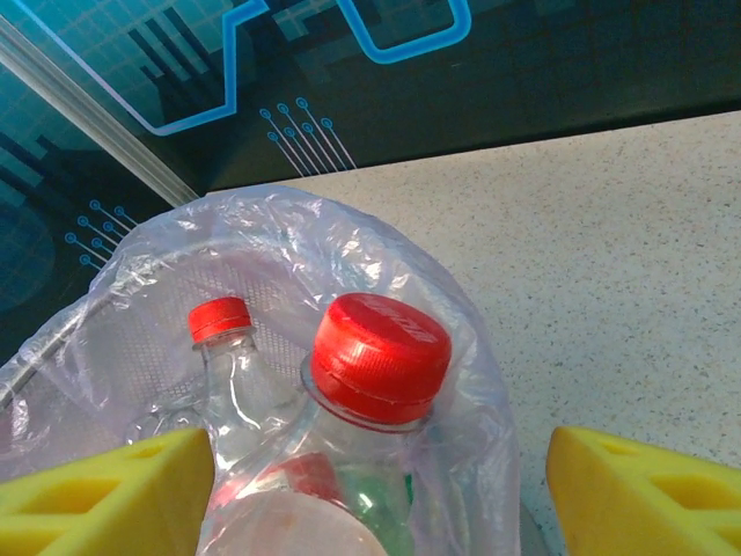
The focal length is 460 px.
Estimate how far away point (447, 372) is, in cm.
10.1
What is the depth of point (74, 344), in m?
0.234
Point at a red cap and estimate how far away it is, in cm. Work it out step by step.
Pixel: (380, 348)
Opposite edges: (315, 339), (441, 387)
Size in the image = √((441 - 315)² + (387 - 339)²) = 135 px
Actual size ≈ 2.9 cm
Distance = focal length × actual size / size in the image = 460 × 2.9 / 135 = 9.9 cm
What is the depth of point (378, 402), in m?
0.092
